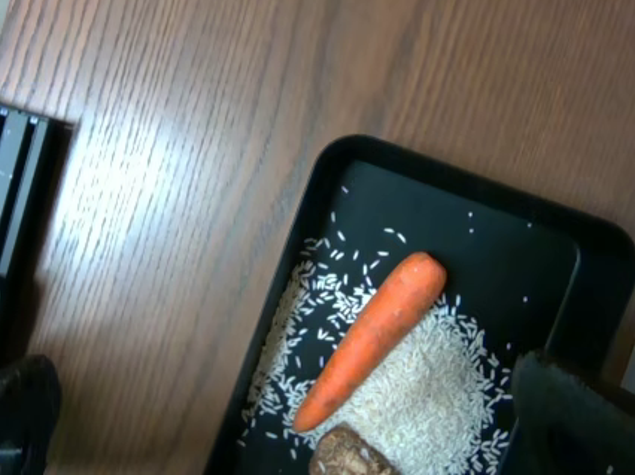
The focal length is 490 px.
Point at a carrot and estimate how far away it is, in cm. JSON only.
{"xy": [397, 308], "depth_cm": 28.1}
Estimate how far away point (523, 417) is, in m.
0.093
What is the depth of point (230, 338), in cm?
31.4
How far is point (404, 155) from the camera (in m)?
0.268
